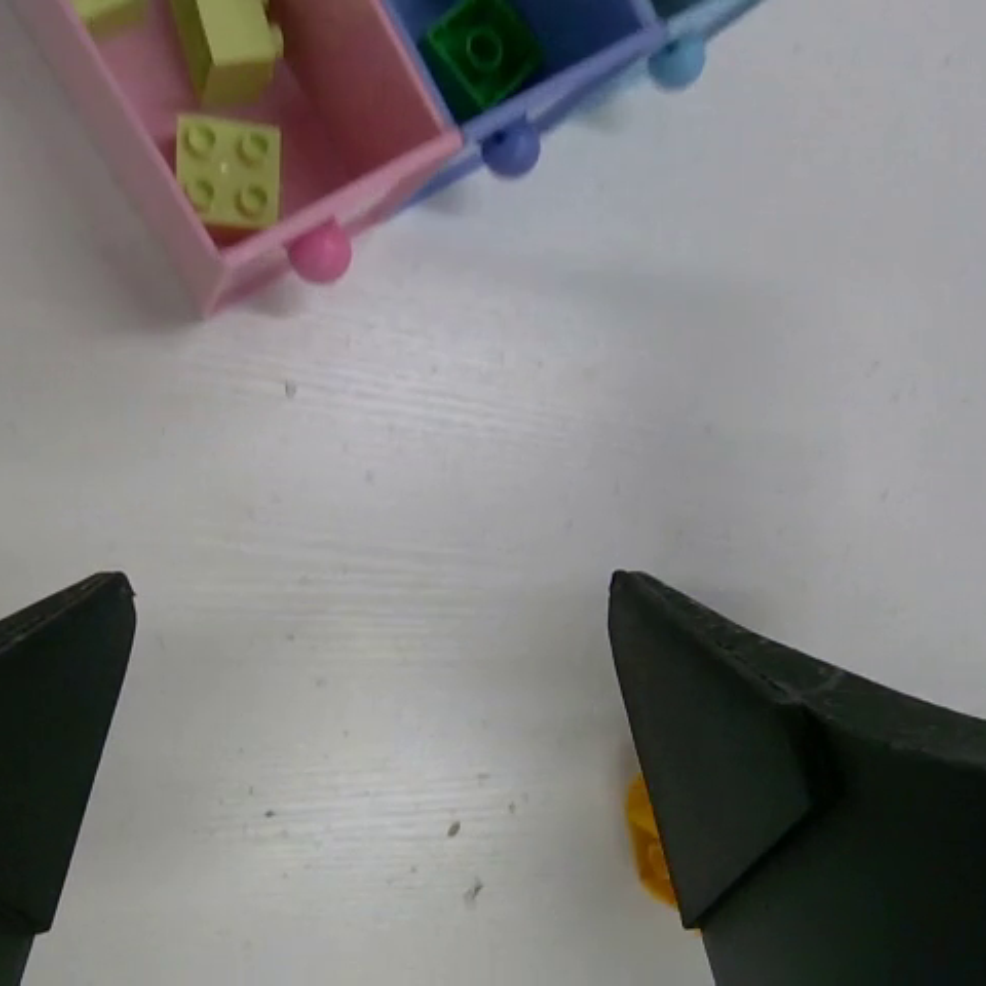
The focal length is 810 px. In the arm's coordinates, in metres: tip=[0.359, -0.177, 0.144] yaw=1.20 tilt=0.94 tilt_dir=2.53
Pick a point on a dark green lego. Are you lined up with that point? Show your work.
Dark green lego: at (477, 46)
Spot straight below the gripper: (258, 557)
Gap right in the image ≈ 0.069 m
Gap up in the image ≈ 0.172 m
Image right, in the arm's axes = (cos(yaw), sin(yaw)) = (cos(1.20), sin(1.20)) = (0.362, 0.932)
Image up, in the arm's axes = (-sin(yaw), cos(yaw)) = (-0.932, 0.362)
Move = gap right × image right + gap up × image up = 0.069 × (0.362, 0.932) + 0.172 × (-0.932, 0.362) = (-0.135, 0.127) m
Target = tip + move = (0.359, -0.177) + (-0.135, 0.127) = (0.224, -0.050) m
Distance to move = √((-0.135)² + 0.127²) = 0.185 m
Lined up (within 0.02 m)? 0.185 ≥ 0.02, so no
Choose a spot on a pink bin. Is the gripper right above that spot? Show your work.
Pink bin: at (350, 196)
Spot straight below the gripper: (258, 557)
Gap right in the image ≈ 0.012 m
Gap up in the image ≈ 0.095 m
Image right, in the arm's axes = (cos(yaw), sin(yaw)) = (cos(1.20), sin(1.20)) = (0.362, 0.932)
Image up, in the arm's axes = (-sin(yaw), cos(yaw)) = (-0.932, 0.362)
Move = gap right × image right + gap up × image up = 0.012 × (0.362, 0.932) + 0.095 × (-0.932, 0.362) = (-0.084, 0.046) m
Target = tip + move = (0.359, -0.177) + (-0.084, 0.046) = (0.275, -0.131) m
Distance to move = √((-0.084)² + 0.046²) = 0.096 m
Lined up (within 0.02 m)? 0.096 ≥ 0.02, so no
